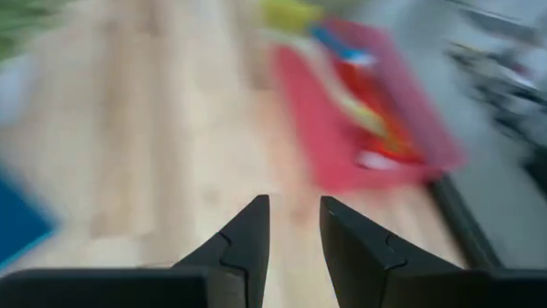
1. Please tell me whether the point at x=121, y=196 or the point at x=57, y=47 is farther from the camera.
The point at x=57, y=47.
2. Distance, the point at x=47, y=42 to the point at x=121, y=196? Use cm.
21.4 centimeters.
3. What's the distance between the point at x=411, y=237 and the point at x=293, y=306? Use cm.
18.6 centimeters.
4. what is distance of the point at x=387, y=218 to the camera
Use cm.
37.7 centimeters.
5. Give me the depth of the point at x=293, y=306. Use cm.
28.6 centimeters.
